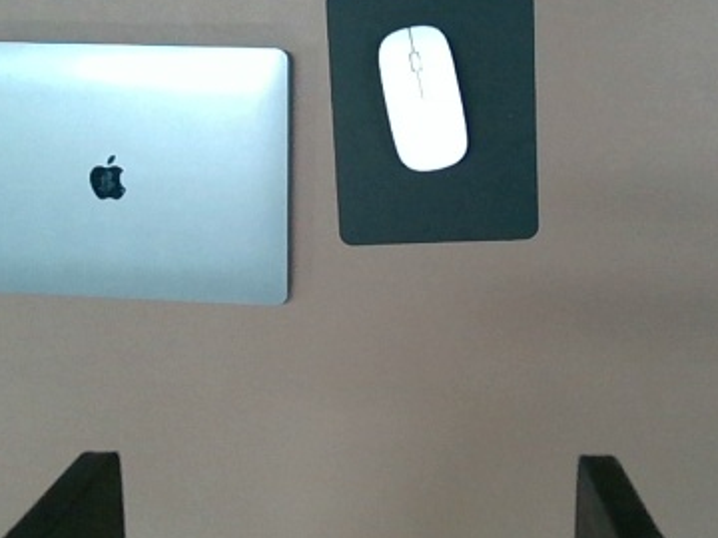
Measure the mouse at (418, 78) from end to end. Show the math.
Actual size ≈ 11.4 cm
Opposite edges: (408, 26), (436, 169)
Apparent size = √((436 - 408)² + (169 - 26)²) = 146 px
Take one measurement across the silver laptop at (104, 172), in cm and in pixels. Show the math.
Actual size ≈ 21.0 cm
Opposite edges: (102, 296), (107, 47)
Apparent size = √((107 - 102)² + (296 - 47)²) = 249 px
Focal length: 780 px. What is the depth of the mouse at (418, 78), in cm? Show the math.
Depth = focal length · actual size / apparent size = 780 · 11.4 / 146 = 60.9 cm
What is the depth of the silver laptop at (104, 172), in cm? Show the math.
Depth = focal length · actual size / apparent size = 780 · 21.0 / 249 = 65.8 cm
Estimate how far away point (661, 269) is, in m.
0.639
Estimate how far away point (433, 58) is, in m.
0.600
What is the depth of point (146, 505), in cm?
69.3
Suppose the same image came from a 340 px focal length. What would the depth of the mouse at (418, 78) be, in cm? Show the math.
Depth = focal length · actual size / apparent size = 340 · 11.4 / 146 = 26.5 cm
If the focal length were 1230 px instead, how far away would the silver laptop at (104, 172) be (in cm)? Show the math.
Depth = focal length · actual size / apparent size = 1230 · 21.0 / 249 = 103.7 cm
